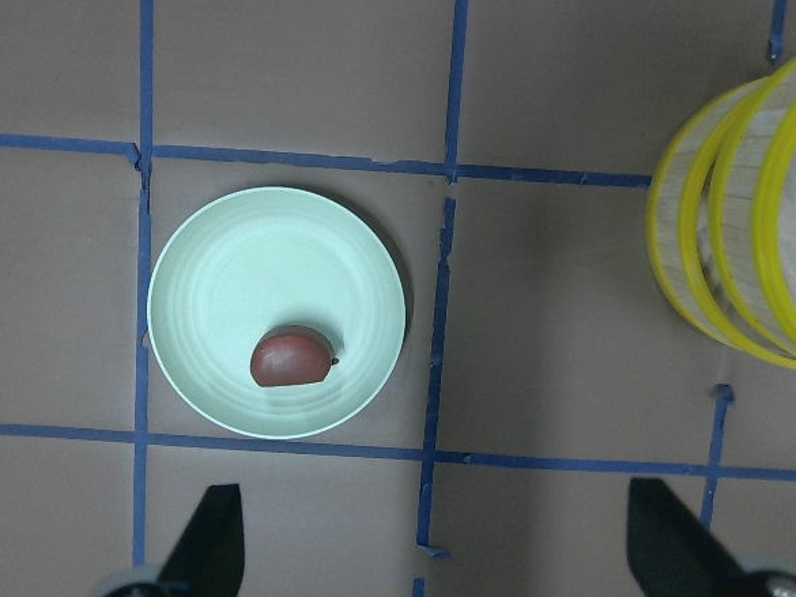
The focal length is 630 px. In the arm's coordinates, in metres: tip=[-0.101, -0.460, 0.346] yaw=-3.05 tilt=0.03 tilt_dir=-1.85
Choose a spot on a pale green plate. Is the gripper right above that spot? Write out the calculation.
Pale green plate: at (267, 257)
Spot straight below the gripper: (397, 308)
Error right in the image ≈ -0.104 m
Error up in the image ≈ 0.041 m
Image right, in the arm's axes = (cos(yaw), sin(yaw)) = (cos(-3.05), sin(-3.05)) = (-0.996, -0.091)
Image up, in the arm's axes = (-sin(yaw), cos(yaw)) = (0.091, -0.996)
Move = error right × image right + error up × image up = -0.104 × (-0.996, -0.091) + 0.041 × (0.091, -0.996) = (0.107, -0.031) m
Goal = tip + move = (-0.101, -0.460) + (0.107, -0.031) = (0.006, -0.491) m
Distance to move = √(0.107² + (-0.031)²) = 0.111 m
Lined up (within 0.02 m)? 0.111 ≥ 0.02, so no
